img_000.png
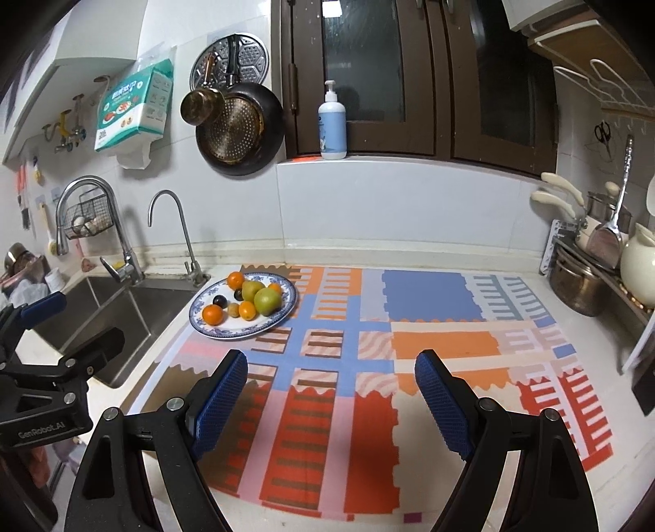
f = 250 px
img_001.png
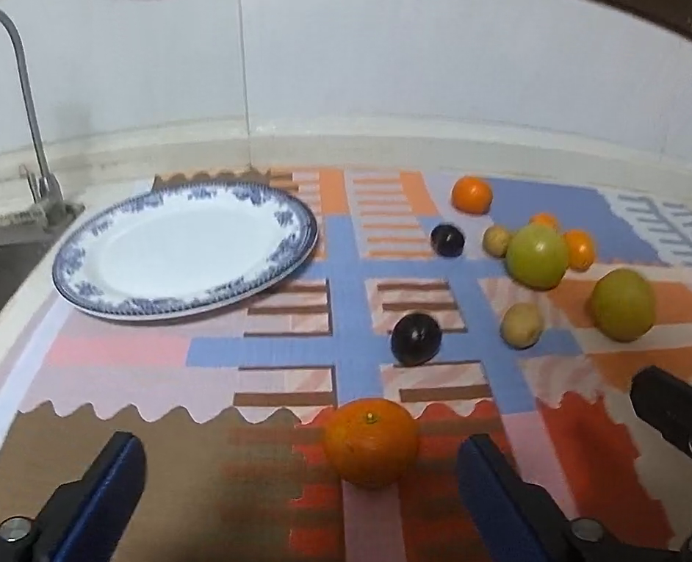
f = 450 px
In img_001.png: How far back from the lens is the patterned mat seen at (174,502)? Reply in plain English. Depth: 17 cm.
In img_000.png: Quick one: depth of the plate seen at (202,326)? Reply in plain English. Looks like 40 cm.
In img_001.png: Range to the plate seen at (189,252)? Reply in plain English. I'd estimate 35 cm.
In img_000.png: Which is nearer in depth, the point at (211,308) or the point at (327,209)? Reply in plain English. The point at (211,308) is nearer.
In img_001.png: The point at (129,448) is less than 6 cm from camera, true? no
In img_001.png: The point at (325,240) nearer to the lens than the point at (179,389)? no
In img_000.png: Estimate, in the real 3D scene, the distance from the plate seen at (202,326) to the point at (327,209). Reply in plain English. Close to 36 cm.
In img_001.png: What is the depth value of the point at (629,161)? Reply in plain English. Around 53 cm.
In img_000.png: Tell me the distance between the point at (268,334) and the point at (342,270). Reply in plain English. Approximately 25 cm.
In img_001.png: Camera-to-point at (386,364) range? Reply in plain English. It's about 25 cm away.
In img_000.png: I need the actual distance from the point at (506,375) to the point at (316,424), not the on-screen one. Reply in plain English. It's about 28 cm.
